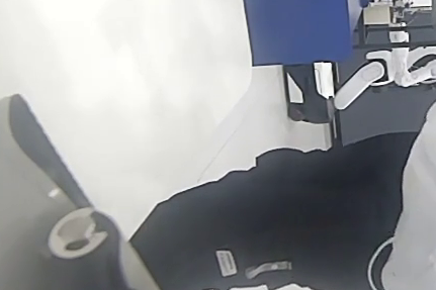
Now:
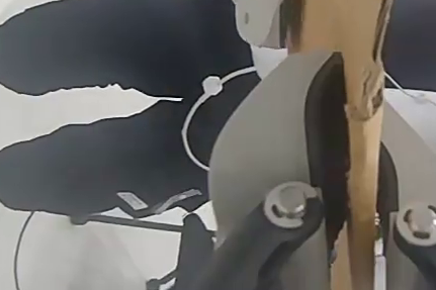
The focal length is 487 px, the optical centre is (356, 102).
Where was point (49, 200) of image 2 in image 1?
out of view
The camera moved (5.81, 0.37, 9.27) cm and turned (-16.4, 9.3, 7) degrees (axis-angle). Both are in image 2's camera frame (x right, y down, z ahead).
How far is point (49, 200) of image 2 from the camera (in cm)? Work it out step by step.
Match in image 1: out of view, so can't triangulate
Depth ≈ 97.5 cm
